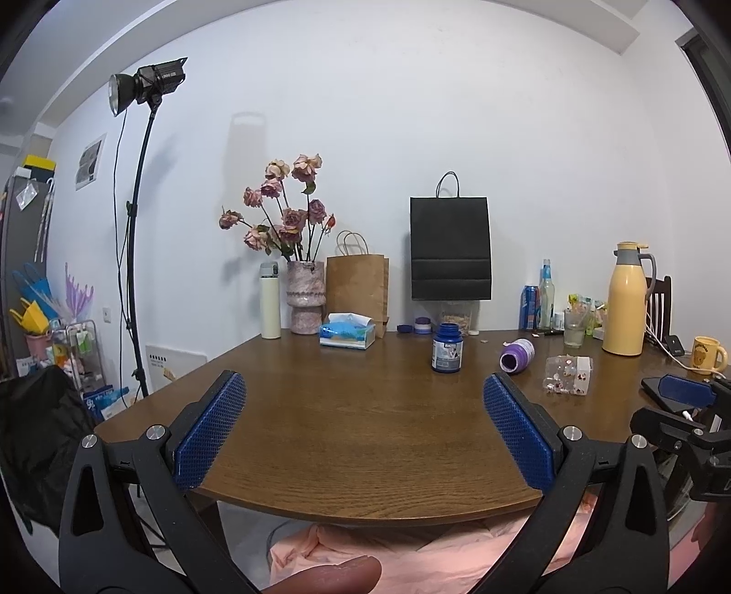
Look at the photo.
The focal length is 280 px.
What's the distance from my viewpoint to point column 286, row 68? [cm] Round it.
94
What is the depth value of point column 177, row 264? [cm] Round it.
104
Of point column 188, row 363 and point column 429, row 384, which one is farther from the camera?
point column 188, row 363
